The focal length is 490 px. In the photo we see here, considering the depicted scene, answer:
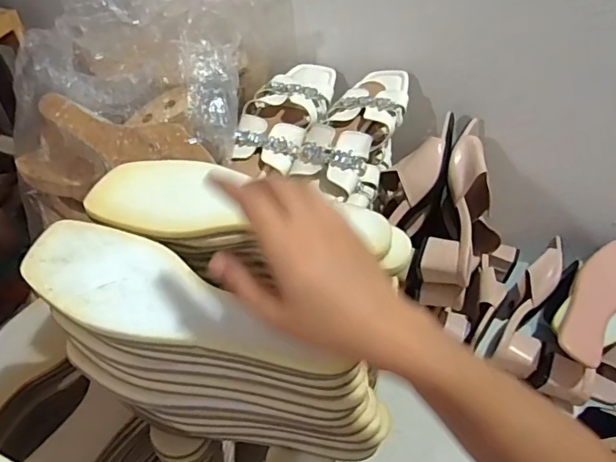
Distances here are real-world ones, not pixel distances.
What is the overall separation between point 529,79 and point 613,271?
0.287 m

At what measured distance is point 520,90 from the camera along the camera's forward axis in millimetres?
713

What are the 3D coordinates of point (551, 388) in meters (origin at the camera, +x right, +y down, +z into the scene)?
(0.326, 0.212, 0.637)

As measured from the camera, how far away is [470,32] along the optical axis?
2.297 feet

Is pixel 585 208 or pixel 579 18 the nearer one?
pixel 579 18

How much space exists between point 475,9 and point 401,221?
0.949 ft

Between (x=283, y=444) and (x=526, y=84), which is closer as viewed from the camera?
(x=283, y=444)

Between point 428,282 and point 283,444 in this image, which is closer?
point 283,444

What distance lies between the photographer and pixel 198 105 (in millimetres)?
585

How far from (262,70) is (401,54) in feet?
0.648

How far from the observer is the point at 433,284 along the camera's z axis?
65.7 centimetres

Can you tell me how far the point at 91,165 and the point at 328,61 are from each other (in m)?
0.364

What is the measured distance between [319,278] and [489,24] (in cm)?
56.3

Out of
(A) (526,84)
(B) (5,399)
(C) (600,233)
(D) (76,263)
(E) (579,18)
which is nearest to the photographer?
(D) (76,263)

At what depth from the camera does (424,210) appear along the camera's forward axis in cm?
72.4

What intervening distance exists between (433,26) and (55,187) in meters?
0.535

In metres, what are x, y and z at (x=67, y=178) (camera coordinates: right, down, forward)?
(-0.293, -0.060, 0.618)

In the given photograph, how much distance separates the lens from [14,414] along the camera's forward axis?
0.482 meters

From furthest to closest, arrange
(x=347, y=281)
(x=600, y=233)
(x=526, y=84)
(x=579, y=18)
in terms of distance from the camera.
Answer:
(x=600, y=233)
(x=526, y=84)
(x=579, y=18)
(x=347, y=281)

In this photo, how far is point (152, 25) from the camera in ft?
2.044

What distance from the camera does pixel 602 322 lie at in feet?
2.092

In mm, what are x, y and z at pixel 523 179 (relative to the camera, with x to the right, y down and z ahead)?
(333, -74, 775)

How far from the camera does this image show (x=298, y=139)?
2.148 ft
